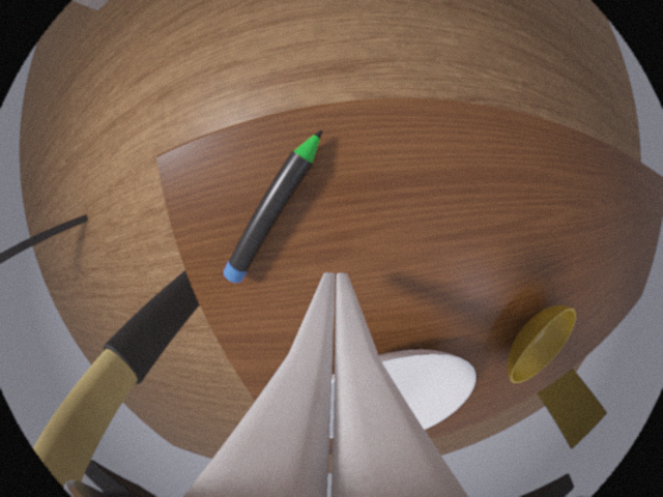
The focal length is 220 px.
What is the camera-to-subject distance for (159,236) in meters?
1.043

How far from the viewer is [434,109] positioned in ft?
0.410

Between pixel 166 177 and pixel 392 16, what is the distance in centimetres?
128.1

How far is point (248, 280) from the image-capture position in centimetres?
17.1

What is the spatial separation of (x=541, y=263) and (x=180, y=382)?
8.363 feet

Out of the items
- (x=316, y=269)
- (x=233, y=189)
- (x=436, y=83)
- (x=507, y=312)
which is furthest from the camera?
(x=436, y=83)

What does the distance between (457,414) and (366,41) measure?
1327mm

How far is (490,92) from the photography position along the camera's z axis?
76.4 cm

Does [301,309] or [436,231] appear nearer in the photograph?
[436,231]

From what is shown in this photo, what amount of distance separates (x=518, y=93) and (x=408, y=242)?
147.5 centimetres

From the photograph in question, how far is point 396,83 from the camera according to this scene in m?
0.792

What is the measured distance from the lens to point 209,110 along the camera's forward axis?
2.698 ft

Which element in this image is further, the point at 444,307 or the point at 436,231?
the point at 444,307

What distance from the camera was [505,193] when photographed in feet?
0.473

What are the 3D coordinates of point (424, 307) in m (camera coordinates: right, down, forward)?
(0.082, 0.051, 0.180)

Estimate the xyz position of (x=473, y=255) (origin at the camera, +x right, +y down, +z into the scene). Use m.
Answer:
(0.121, 0.006, 0.163)

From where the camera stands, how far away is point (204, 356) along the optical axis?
4.512 feet
